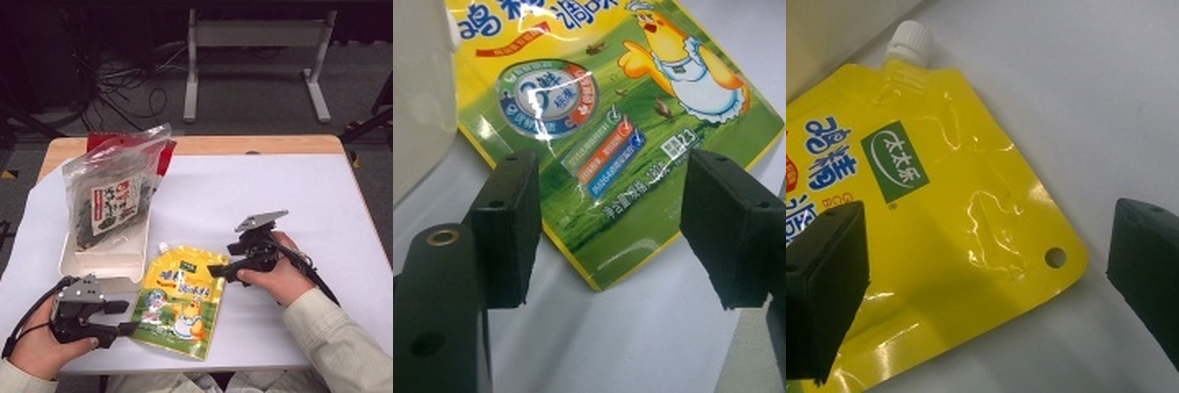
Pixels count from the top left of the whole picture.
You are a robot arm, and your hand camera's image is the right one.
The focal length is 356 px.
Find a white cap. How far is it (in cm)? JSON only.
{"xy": [904, 36], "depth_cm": 16.5}
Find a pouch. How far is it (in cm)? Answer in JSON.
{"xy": [940, 164], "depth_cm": 13.8}
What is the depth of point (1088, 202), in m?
0.128
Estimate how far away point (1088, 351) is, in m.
0.107
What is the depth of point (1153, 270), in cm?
7.6
